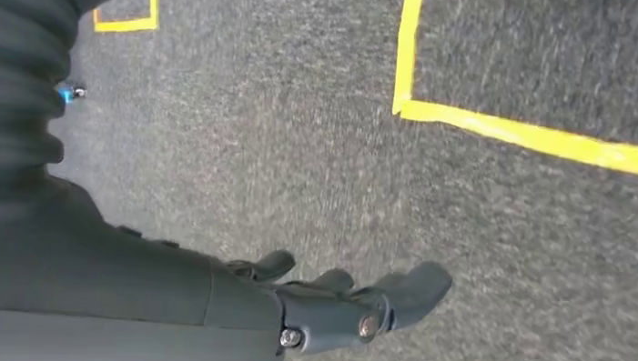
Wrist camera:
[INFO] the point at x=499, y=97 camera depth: 17.7 in
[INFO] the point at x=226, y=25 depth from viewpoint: 30.4 in
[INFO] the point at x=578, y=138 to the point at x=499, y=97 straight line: 3.7 in
